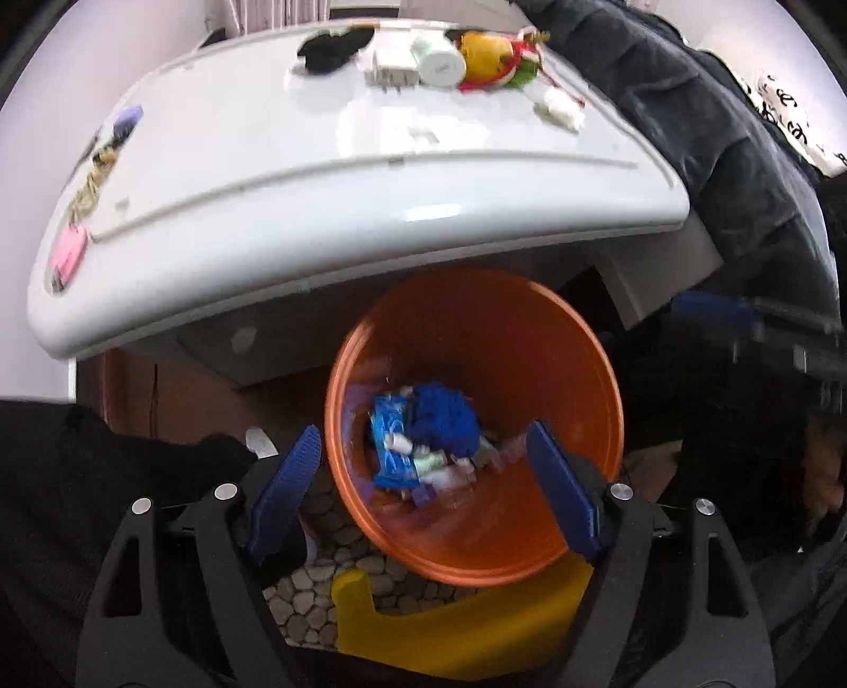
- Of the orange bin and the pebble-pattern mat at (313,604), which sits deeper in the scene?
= pebble-pattern mat
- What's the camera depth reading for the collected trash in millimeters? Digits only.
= 387
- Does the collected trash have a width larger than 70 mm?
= Yes.
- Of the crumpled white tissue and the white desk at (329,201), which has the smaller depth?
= white desk
